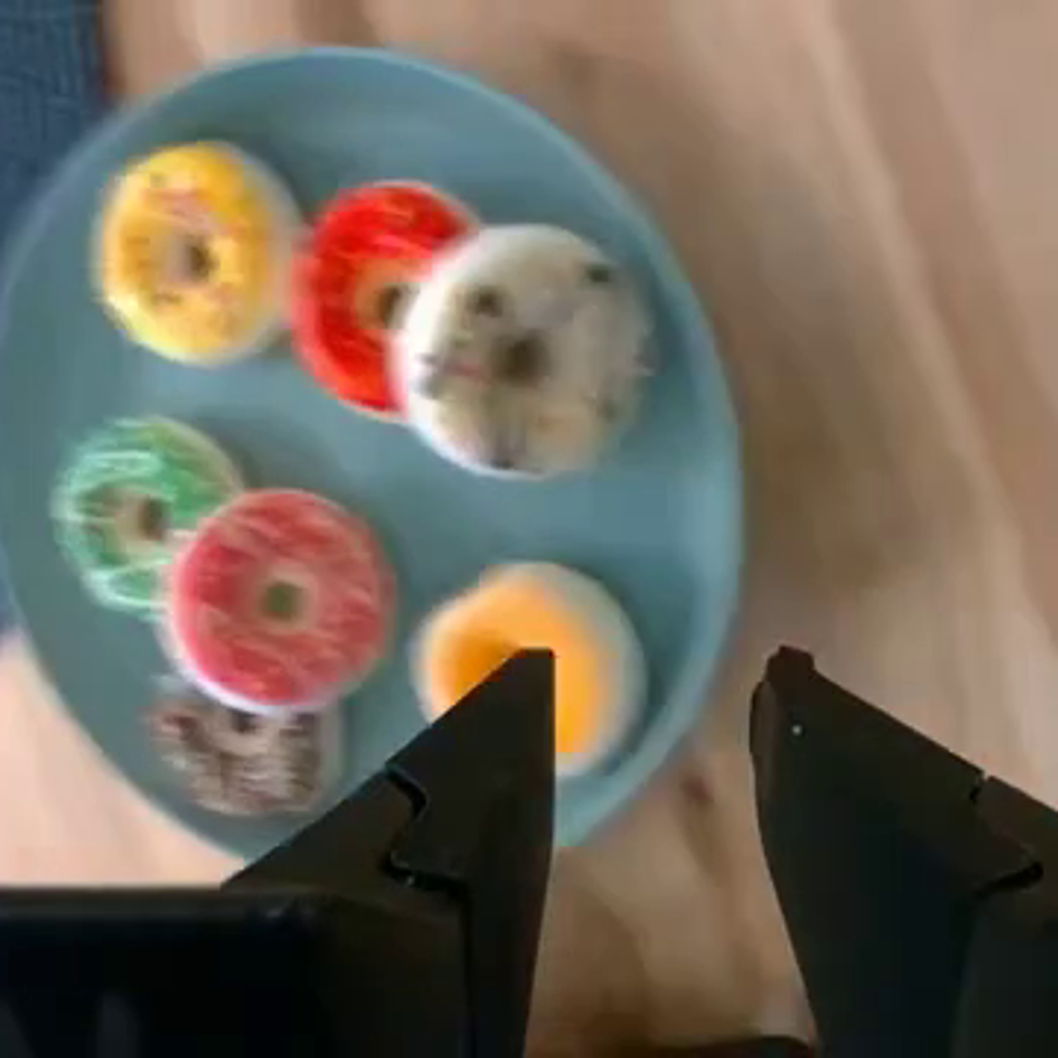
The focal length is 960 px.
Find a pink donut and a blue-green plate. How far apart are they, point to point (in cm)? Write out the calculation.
Pink donut: at (283, 586), depth ≈ 20.9 cm
Blue-green plate: at (348, 116), depth ≈ 20.2 cm
Offset across the image ≈ 10.2 cm
Depth offset = 20.9 − 20.2 = 0.7 cm
Distance = √(offset across the image² + depth offset²) = √(10.2² + 0.7²) = 10.2 cm
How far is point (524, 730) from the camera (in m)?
0.082
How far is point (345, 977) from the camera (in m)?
0.035
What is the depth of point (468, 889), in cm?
5.8
